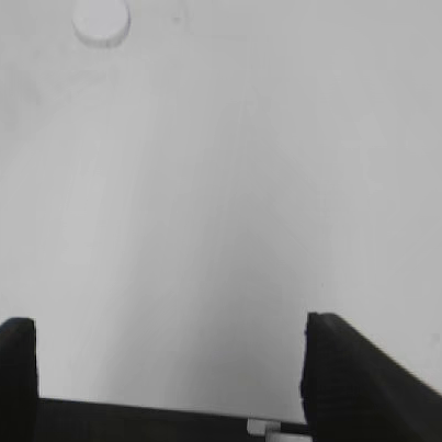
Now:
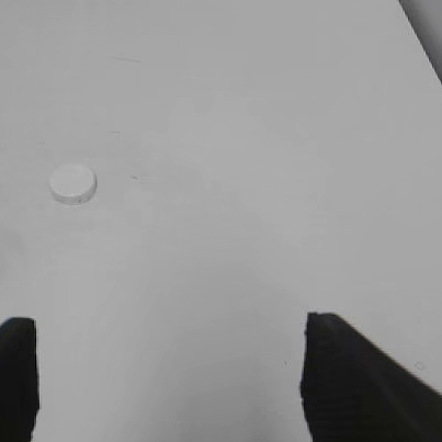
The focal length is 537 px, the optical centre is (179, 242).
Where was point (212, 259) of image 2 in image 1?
[257, 137]
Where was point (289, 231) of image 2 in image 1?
[352, 112]
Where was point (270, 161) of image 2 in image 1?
[344, 16]
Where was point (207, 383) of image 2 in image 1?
[236, 280]
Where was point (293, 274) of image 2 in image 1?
[349, 166]
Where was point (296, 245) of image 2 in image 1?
[359, 129]
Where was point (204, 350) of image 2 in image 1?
[237, 244]
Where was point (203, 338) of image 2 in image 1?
[237, 230]
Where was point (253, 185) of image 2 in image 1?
[319, 47]
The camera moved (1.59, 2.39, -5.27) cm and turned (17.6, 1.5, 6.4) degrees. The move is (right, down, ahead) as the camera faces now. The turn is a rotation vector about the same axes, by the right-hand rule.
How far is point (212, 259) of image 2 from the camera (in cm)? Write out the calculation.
In image 1: (257, 137)
Lens distortion: small
Without the rotation = (257, 137) rotated by (-17.6, -1.5, -6.4) degrees = (239, 296)
Disparity in y = 296 - 259 = 37 px
Pixels from centre = 296 - 242 = 54 px
Depth = (focal length * move down - pixels from centre * move ahead) / disparity = (537 * 2.39 - 54 * (-5.27)) / 37 = (1283.43 - (-284.58)) / 37 = 1568.01 / 37 = 42.4 cm
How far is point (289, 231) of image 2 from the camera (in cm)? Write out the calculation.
In image 1: (352, 112)
Lens distortion: small
Without the rotation = (352, 112) rotated by (-17.6, -1.5, -6.4) degrees = (326, 263)
Disparity in x = 326 - 289 = 37 px
Pixels from centre = 326 - 179 = 147 px
Depth = (focal length * move right - pixels from centre * move ahead) / disparity = (537 * 1.59 - 147 * (-5.27)) / 37 = (853.83 - (-774.69)) / 37 = 1628.52 / 37 = 44.0 cm
